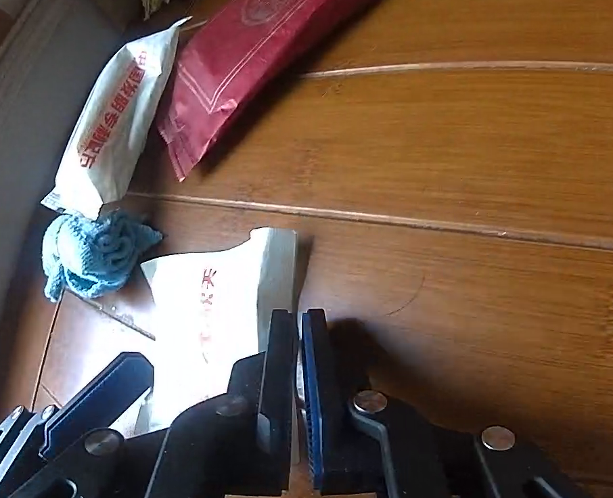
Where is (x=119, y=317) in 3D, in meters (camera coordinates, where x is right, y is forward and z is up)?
(-0.090, 0.186, -0.034)

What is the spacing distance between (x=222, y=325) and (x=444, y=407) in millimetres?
83

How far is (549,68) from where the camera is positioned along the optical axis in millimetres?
118

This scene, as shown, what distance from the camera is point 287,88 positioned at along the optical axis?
0.177 m

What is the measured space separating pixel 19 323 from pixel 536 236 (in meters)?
0.314

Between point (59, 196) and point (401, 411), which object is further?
point (59, 196)

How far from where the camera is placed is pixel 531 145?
11.5 cm

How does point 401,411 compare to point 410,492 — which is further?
point 401,411

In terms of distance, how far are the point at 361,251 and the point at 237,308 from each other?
48 millimetres

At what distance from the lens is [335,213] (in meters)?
0.144

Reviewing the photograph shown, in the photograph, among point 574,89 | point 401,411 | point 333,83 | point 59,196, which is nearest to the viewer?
point 401,411

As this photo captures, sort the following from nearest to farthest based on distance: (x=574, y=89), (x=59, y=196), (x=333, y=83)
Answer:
(x=574, y=89)
(x=333, y=83)
(x=59, y=196)

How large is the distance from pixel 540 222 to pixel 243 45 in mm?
147

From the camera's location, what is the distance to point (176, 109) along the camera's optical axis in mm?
198

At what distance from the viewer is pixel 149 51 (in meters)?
0.200

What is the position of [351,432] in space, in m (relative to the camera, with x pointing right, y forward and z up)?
(0.010, 0.084, -0.040)

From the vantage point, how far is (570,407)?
0.088 m

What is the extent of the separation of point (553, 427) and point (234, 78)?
0.582ft

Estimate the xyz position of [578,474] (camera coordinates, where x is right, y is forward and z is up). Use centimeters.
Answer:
(7.1, 8.0, -6.0)

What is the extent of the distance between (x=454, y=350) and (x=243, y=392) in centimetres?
5.8

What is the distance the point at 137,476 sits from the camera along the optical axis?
0.072 meters

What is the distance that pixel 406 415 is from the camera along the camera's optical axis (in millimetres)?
82

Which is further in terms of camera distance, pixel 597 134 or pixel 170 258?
pixel 170 258
